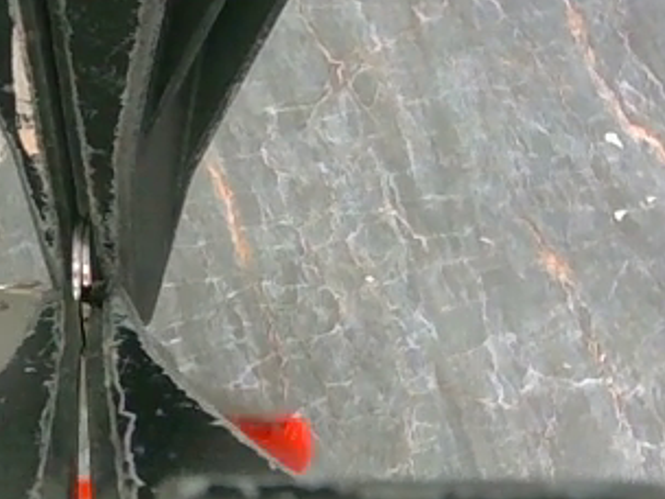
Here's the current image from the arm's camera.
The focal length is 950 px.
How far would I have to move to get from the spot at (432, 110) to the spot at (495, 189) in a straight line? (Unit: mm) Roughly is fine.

53

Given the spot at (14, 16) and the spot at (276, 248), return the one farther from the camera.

spot at (276, 248)

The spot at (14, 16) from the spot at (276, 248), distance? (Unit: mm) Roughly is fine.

350

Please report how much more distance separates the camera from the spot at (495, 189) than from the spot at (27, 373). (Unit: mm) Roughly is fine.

433

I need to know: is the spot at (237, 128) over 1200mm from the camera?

Nope.

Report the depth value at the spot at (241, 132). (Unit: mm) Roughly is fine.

485

